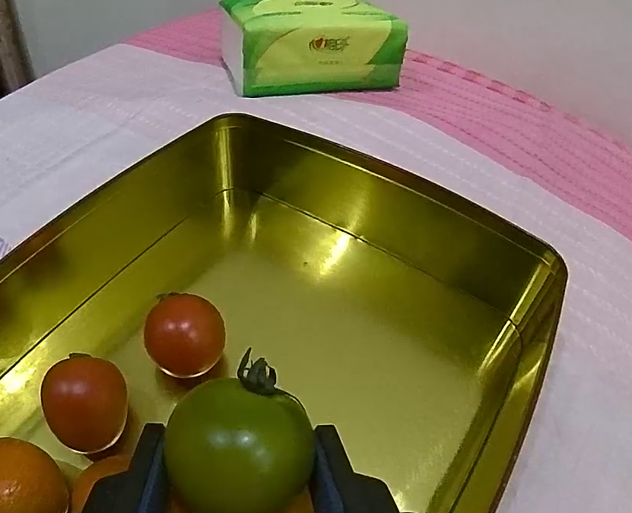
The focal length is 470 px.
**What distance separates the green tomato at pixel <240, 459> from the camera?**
approx. 9.4 cm

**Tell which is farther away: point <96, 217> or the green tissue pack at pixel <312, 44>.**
the green tissue pack at pixel <312, 44>

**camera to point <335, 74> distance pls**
approx. 35.7 cm

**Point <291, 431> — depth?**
approx. 10.1 cm

